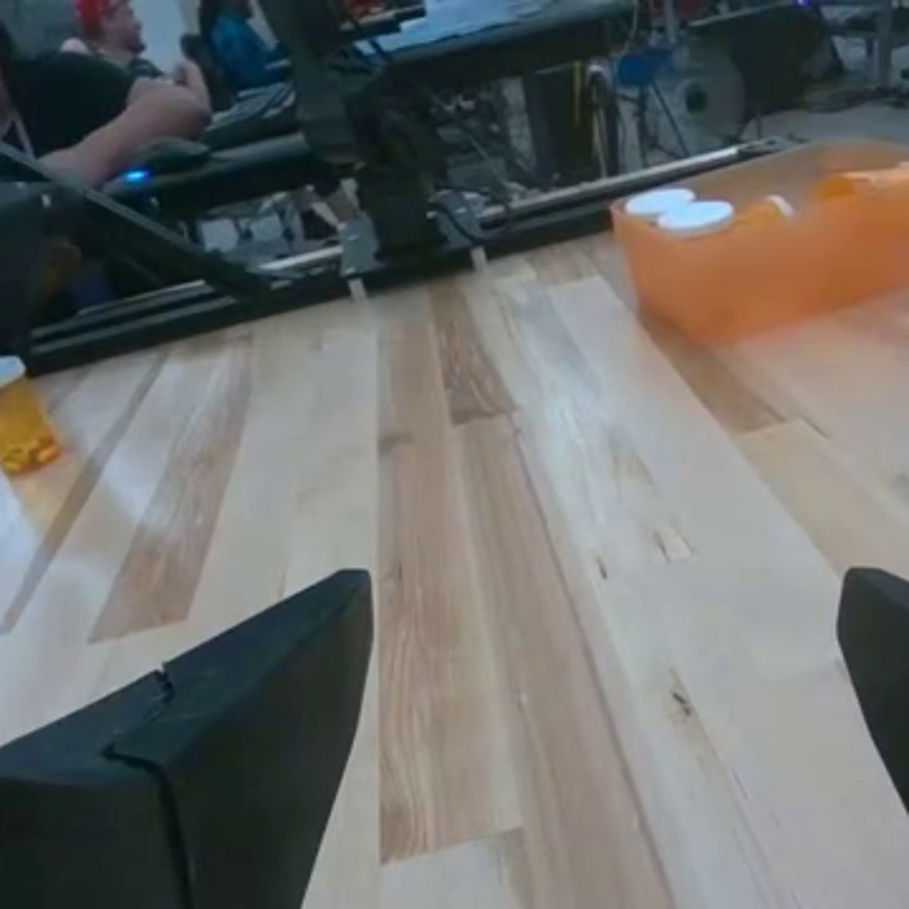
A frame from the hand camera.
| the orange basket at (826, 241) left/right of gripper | right |
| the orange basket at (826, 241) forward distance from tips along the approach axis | 40.0cm |
